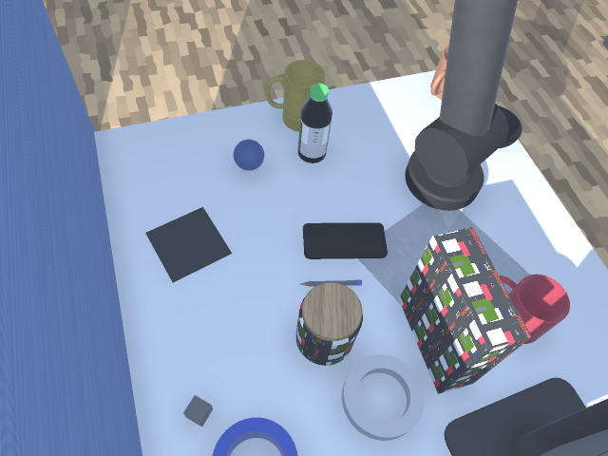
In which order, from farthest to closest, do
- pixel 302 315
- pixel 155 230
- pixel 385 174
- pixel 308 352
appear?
pixel 385 174
pixel 155 230
pixel 308 352
pixel 302 315

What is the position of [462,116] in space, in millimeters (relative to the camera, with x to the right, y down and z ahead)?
(244, -172, 799)

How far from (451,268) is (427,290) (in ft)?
0.282

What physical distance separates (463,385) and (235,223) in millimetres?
448

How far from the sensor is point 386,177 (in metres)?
0.976

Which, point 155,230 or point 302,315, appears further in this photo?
point 155,230

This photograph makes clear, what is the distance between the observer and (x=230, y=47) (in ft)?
7.142

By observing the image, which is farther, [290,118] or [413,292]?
[290,118]

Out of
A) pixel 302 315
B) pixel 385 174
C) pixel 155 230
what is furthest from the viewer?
pixel 385 174

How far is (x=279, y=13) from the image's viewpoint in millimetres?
2315

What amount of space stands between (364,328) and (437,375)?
13.0 cm

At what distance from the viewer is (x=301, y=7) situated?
235.1cm

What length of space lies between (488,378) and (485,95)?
42.5 centimetres

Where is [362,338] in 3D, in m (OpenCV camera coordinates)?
(0.091, 0.172, 0.805)

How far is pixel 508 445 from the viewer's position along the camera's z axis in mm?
726

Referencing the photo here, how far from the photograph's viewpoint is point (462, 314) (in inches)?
25.17

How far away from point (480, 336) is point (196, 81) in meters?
1.735

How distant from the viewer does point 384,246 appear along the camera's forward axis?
0.885 m

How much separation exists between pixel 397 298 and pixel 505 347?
0.247 meters

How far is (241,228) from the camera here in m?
0.895

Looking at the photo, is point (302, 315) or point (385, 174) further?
point (385, 174)

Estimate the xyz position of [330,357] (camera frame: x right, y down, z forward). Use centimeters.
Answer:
(3.7, 18.5, 74.2)

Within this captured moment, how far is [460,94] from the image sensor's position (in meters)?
0.774
